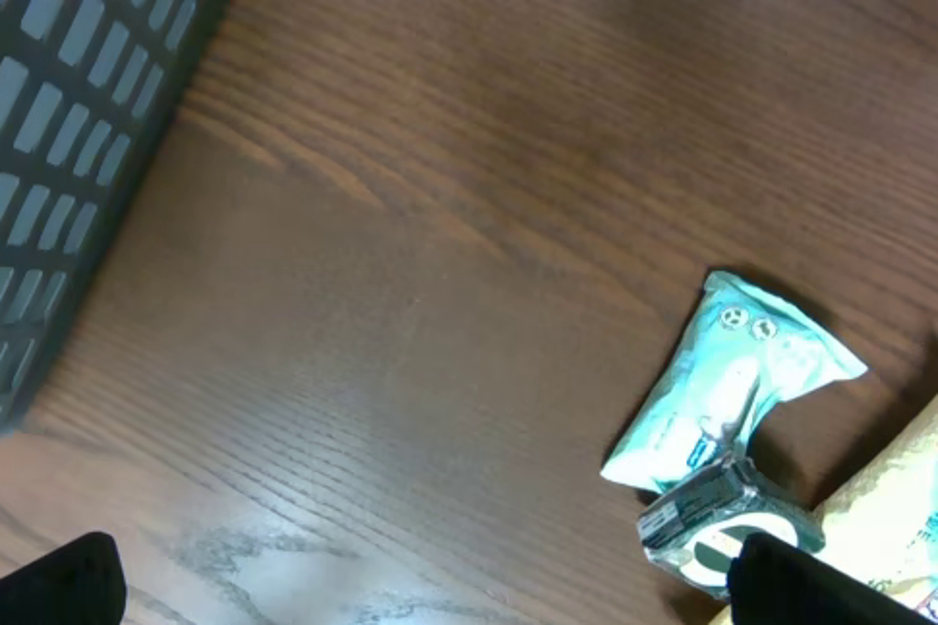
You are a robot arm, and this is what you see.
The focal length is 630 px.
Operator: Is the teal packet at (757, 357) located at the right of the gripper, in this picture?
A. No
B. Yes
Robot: B
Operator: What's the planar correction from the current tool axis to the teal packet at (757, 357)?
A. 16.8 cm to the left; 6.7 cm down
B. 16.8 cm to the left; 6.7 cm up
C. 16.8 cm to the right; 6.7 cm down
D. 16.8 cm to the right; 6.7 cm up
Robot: C
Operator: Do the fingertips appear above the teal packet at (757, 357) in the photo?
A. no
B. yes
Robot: A
